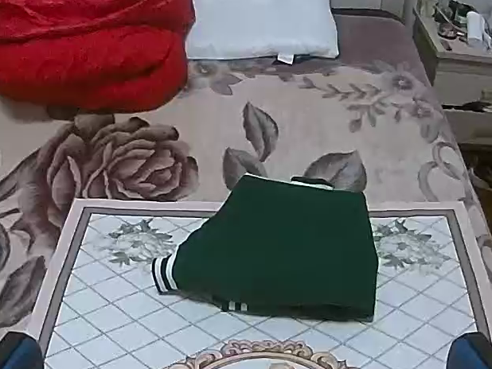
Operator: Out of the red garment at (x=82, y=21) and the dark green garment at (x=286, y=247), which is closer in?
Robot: the dark green garment
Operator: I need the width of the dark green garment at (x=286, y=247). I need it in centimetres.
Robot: 34.2 cm
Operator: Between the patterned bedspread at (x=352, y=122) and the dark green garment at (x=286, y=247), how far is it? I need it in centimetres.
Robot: 47.9 cm
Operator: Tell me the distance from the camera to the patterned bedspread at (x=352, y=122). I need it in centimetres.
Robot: 120.1 cm
